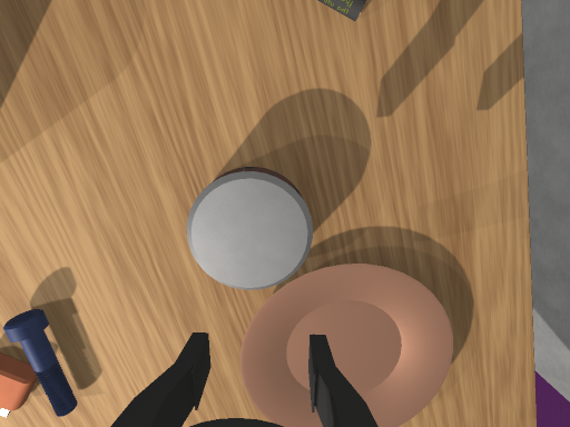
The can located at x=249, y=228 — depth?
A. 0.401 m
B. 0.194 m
B
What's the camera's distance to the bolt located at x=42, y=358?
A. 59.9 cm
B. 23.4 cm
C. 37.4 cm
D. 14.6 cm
B
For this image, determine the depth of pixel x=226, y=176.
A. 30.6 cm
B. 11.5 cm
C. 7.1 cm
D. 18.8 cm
D
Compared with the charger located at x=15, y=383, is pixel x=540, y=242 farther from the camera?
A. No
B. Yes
B
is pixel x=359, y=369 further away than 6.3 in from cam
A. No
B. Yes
B
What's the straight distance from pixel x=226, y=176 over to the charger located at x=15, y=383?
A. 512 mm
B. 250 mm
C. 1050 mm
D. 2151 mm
B
